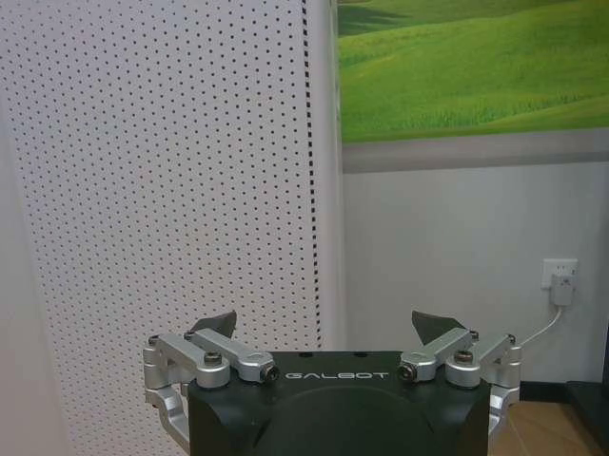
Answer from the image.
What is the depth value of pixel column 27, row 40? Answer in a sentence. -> It's 0.585 m away.
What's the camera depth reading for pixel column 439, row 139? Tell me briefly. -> 1.007 m.
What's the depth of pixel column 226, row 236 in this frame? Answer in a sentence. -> That's 0.590 m.
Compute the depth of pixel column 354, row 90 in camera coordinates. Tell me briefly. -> Approximately 1.022 m.
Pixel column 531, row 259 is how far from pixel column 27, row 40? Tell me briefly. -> Roughly 1.208 m.
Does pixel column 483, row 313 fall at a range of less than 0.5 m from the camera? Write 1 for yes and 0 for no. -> 0
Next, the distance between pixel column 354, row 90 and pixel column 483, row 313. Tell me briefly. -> Estimated: 0.734 m.
